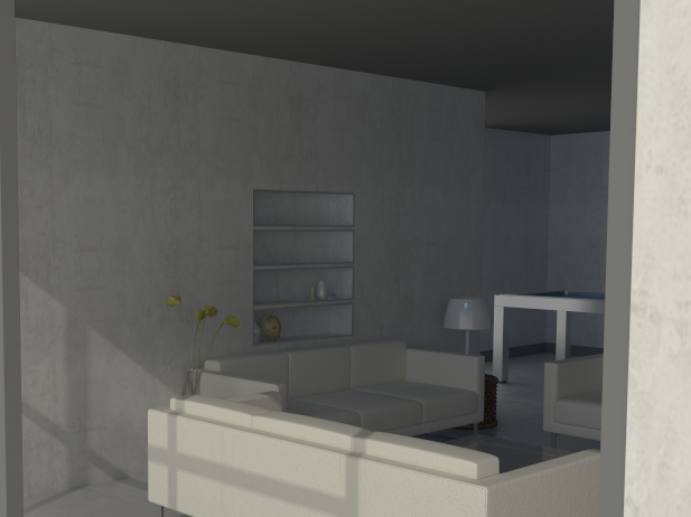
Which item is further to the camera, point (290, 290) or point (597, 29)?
point (290, 290)

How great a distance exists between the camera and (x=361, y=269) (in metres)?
6.97

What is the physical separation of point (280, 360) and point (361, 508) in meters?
2.55

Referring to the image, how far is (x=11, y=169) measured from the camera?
183 centimetres

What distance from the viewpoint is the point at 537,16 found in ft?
17.0

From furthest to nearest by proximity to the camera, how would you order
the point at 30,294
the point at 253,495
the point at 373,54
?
1. the point at 373,54
2. the point at 30,294
3. the point at 253,495

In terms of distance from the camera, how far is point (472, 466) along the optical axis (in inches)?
132

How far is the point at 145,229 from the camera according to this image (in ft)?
18.4

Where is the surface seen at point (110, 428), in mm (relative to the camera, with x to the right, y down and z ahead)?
(-1323, 955, 5473)

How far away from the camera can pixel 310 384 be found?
629cm

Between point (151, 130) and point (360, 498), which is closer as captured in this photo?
point (360, 498)

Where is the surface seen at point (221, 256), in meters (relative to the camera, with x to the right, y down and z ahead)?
(-0.76, -0.01, 6.04)

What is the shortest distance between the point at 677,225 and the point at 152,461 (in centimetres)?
388

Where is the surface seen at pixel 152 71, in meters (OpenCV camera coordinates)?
(-1.10, -1.07, 5.64)

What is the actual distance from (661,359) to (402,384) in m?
5.84

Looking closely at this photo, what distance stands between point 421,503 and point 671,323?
8.55 ft

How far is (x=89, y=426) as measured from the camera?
5.37m

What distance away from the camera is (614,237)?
0.98 m

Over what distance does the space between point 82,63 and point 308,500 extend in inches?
110

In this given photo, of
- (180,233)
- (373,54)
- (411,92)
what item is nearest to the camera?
(180,233)

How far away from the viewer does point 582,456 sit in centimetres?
373

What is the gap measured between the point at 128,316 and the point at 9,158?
381cm
